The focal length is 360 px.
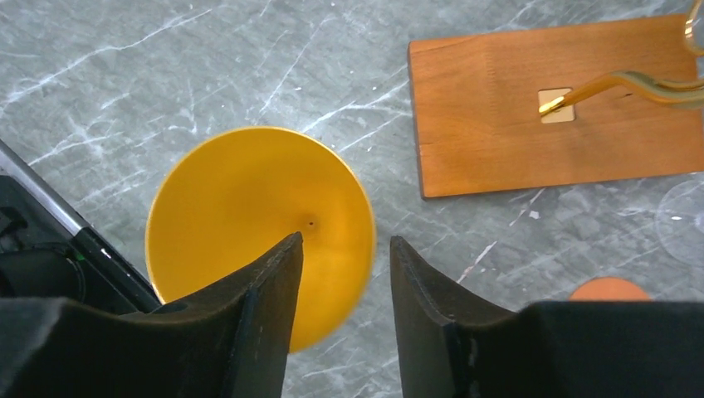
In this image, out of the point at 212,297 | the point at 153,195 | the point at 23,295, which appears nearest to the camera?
the point at 212,297

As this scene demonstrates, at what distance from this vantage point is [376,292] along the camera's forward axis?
291 mm

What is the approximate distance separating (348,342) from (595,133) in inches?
9.87

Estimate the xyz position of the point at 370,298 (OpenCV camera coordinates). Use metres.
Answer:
(0.010, 0.082, 0.292)

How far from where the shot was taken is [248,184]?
16.8cm

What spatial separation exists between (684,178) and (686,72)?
8.2 centimetres

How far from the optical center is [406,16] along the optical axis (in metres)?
0.29

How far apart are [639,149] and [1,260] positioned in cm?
46.1

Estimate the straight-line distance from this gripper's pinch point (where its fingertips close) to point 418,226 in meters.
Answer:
0.15

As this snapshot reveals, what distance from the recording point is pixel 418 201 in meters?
0.29

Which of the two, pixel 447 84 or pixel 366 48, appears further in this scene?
pixel 366 48

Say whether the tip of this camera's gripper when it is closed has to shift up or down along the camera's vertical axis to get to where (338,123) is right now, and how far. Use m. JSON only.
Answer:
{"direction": "up", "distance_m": 0.079}

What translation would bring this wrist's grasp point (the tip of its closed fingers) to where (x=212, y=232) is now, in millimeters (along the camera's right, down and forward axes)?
(-59, -3, 9)

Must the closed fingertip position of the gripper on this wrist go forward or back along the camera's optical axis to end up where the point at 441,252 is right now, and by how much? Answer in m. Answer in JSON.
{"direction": "forward", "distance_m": 0.141}

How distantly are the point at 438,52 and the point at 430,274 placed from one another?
22.1 cm

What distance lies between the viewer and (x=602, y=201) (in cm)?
28.7

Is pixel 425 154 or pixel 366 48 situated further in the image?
pixel 366 48

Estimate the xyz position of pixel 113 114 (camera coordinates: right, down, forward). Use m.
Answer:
(-0.206, -0.070, 0.300)

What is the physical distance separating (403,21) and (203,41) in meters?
0.17

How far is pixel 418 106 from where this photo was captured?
0.899 feet

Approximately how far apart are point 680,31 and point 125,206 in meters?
0.46

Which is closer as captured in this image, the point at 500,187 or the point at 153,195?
the point at 500,187

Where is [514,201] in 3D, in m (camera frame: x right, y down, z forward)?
(0.125, 0.003, 0.289)

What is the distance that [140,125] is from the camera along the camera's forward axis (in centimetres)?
29.9

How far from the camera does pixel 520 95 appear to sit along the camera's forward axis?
0.888 ft

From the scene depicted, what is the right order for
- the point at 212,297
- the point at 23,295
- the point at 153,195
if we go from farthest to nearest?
the point at 153,195, the point at 23,295, the point at 212,297

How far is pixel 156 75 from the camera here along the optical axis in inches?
11.80
